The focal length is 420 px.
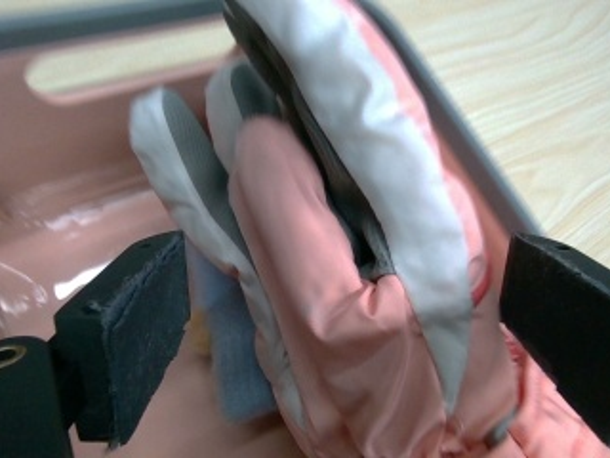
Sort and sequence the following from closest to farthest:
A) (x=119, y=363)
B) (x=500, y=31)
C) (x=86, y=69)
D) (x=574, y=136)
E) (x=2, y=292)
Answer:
(x=119, y=363)
(x=2, y=292)
(x=86, y=69)
(x=574, y=136)
(x=500, y=31)

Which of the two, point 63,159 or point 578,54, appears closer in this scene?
point 63,159

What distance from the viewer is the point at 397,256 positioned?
8.4 cm

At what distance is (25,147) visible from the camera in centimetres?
16.9

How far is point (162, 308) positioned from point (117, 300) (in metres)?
0.017

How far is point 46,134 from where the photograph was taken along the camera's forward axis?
0.169 m

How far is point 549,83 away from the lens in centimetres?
33.2

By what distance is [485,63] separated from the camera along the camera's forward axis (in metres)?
0.320

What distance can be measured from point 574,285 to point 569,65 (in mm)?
356

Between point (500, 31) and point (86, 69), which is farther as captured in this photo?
point (500, 31)

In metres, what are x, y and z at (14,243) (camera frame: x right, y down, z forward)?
(-0.133, 0.007, 0.189)

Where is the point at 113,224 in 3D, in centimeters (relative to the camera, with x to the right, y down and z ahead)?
(-9.4, -0.2, 20.4)

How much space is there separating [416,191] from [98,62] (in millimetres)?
227

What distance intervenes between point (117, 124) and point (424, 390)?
0.168 metres

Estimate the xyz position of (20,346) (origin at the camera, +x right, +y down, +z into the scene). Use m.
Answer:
(-0.043, 0.018, 0.063)

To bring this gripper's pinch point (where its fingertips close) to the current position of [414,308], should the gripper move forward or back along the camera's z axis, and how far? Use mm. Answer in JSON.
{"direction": "back", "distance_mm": 29}

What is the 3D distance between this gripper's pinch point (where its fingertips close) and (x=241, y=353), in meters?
0.084

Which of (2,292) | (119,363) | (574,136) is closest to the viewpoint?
(119,363)

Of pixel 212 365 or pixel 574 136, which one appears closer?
pixel 212 365

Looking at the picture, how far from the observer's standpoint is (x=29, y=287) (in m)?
0.185

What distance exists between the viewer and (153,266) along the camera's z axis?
0.079 m

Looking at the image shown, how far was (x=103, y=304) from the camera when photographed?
6.5 cm

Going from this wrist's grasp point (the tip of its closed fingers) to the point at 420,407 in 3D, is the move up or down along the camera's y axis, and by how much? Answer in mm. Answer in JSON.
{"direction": "down", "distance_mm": 29}

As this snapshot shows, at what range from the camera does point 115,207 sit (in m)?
0.207

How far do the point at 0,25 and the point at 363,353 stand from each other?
14.4 centimetres

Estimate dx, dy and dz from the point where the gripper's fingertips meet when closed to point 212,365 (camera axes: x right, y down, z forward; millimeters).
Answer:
(-54, 56, 79)

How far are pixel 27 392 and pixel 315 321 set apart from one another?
0.163ft
